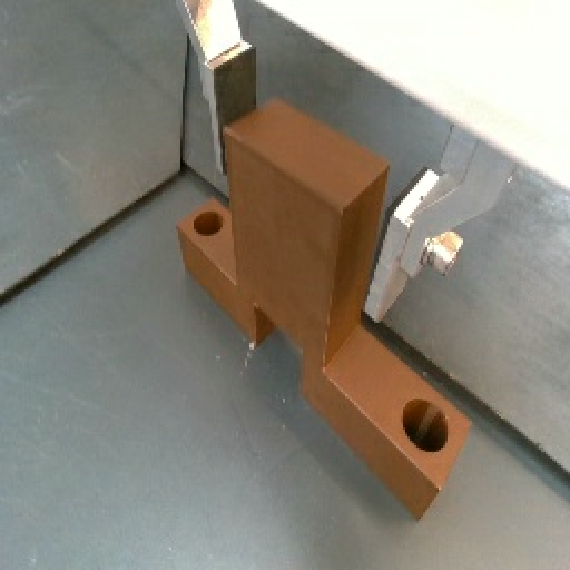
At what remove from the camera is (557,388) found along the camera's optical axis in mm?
163

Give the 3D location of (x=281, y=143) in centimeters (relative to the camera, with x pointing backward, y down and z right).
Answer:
(-13.5, -4.2, 0.1)

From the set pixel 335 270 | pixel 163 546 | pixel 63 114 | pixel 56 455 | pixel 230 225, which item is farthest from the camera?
pixel 63 114

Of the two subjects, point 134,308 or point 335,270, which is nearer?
point 335,270

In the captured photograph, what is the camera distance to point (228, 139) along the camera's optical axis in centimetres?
14.3

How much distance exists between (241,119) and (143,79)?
175mm

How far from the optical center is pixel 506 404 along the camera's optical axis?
6.78 inches

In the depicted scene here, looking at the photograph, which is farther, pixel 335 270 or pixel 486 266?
pixel 486 266

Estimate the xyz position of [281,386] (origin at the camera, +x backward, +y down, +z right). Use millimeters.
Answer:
(-195, 41, 2)

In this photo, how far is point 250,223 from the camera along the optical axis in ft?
0.512

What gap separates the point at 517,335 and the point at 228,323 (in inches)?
6.18

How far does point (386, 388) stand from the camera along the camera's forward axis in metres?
0.158

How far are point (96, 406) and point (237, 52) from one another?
153mm

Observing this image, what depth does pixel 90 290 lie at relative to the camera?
0.232 m

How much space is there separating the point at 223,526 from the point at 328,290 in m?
0.094

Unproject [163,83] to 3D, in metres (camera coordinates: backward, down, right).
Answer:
(-0.288, -0.128, -0.095)

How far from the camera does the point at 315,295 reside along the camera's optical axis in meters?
0.143

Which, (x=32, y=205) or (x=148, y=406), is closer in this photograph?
(x=148, y=406)

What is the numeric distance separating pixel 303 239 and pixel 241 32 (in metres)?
0.201

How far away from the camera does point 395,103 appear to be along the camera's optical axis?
0.686 ft

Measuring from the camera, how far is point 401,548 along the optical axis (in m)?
0.152

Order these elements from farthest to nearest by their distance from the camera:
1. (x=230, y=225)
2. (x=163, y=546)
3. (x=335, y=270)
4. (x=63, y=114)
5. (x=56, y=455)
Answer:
(x=63, y=114), (x=230, y=225), (x=56, y=455), (x=163, y=546), (x=335, y=270)

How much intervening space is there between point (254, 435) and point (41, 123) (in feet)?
0.706
